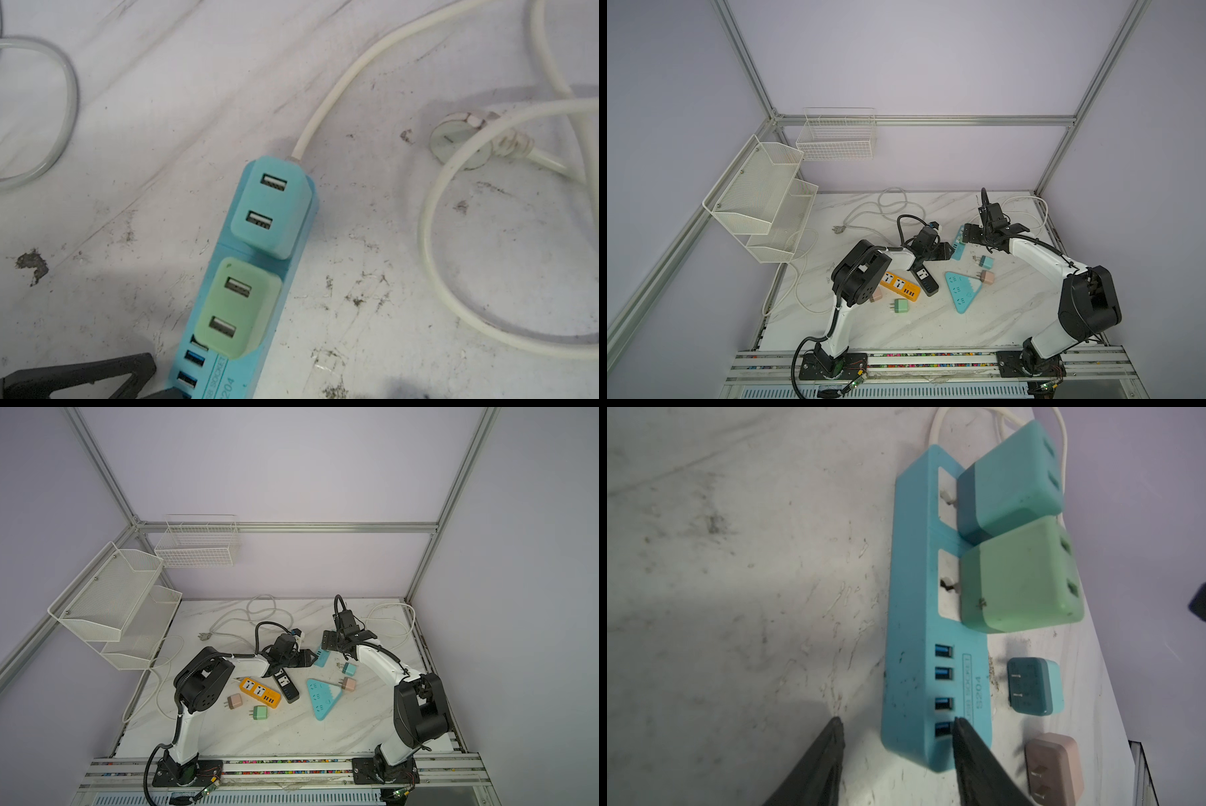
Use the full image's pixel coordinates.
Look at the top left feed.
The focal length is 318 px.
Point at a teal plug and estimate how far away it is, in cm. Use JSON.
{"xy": [273, 211], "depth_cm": 14.8}
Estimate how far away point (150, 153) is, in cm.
25.4
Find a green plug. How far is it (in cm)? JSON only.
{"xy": [236, 312], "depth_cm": 14.4}
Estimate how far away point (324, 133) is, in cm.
22.8
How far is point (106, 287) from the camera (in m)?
0.244
